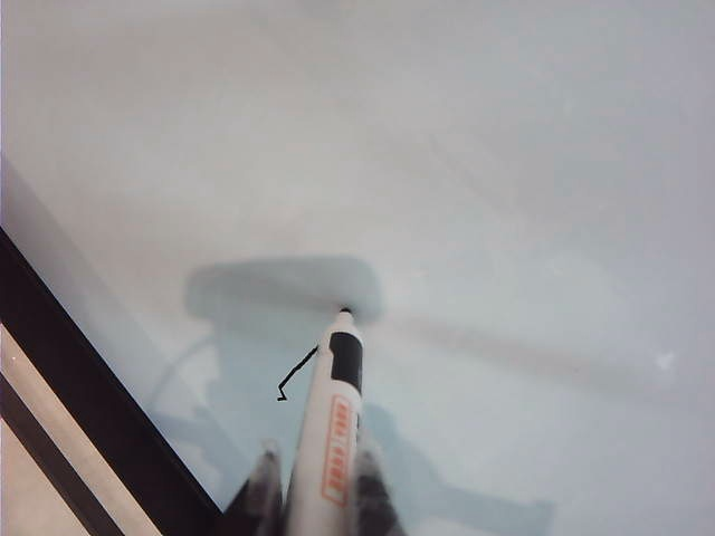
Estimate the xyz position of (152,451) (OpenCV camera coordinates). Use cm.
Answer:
(-14.7, 12.9, 35.6)

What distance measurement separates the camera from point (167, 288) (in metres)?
0.295

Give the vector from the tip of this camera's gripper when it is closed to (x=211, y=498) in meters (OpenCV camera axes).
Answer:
(-0.097, 0.124, 0.259)

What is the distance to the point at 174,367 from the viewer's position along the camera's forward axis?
1.050ft

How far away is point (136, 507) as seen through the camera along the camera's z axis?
33.8 centimetres

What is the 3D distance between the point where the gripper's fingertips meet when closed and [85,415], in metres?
0.318

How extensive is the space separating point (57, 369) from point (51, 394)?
1.8 centimetres

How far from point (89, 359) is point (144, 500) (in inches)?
4.24

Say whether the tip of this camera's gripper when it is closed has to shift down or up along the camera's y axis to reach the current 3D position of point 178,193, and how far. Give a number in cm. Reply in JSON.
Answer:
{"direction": "up", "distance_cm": 7.5}

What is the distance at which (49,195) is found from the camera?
0.325 meters

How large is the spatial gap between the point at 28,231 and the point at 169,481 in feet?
0.661

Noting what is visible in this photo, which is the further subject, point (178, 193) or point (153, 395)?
point (153, 395)

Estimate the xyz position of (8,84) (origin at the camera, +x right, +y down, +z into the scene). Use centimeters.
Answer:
(-21.7, -11.1, 30.9)

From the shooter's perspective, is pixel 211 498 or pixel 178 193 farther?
pixel 211 498

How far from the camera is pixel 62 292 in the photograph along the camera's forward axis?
367mm

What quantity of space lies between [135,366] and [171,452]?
6.7cm

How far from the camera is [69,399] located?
1.151 feet

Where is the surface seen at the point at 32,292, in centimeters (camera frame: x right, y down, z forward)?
(-24.7, 1.9, 38.0)

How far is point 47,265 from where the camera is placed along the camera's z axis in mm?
365

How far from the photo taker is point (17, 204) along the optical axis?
35.4 centimetres

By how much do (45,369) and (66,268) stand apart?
7.3 centimetres

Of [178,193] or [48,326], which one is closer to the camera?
[178,193]

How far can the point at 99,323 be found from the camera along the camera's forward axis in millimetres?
350

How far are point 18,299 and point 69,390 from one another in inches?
3.19
